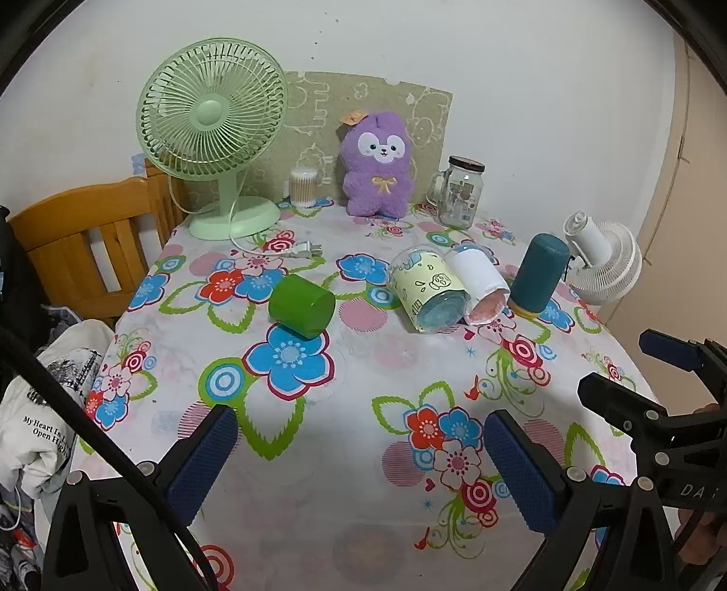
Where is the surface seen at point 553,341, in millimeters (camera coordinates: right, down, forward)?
(248, 53, 321)

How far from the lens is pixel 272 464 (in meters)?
0.179

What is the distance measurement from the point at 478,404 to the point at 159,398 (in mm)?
291

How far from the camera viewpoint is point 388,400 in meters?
0.237

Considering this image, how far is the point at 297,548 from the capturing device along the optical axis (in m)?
0.131

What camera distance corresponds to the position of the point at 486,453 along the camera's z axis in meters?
0.199

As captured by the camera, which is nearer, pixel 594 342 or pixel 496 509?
pixel 496 509

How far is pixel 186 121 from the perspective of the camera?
27.5 cm

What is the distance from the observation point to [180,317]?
0.944 feet

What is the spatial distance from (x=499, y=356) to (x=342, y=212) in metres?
0.402

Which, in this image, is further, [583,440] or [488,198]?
[488,198]

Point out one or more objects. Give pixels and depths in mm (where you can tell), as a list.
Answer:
- teal cup (540, 274): 319 mm
- yellow cartoon sleeve (427, 290): 278 mm
- purple plush toy (378, 165): 503 mm
- wooden chair (85, 239)
- glass jar (462, 190)
- cotton-swab tub (305, 187): 543 mm

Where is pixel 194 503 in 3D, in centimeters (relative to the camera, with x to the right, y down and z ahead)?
(-5.1, 6.1, 6.0)

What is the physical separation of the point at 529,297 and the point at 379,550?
33.4 centimetres

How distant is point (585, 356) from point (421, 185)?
502 millimetres

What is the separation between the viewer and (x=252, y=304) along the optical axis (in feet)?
1.047

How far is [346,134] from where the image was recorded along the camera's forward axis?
1.677ft
